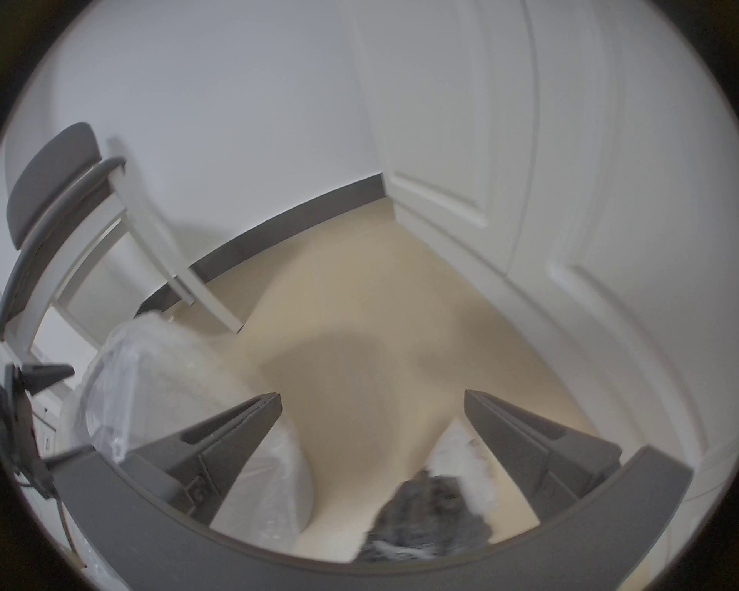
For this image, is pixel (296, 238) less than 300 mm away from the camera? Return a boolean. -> false
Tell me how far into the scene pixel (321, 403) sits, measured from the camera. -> 27.4 cm
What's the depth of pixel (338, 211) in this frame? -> 69.2 cm
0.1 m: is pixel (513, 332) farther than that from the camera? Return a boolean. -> true
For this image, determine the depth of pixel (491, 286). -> 29.4 cm
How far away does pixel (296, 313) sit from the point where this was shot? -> 41.5 cm
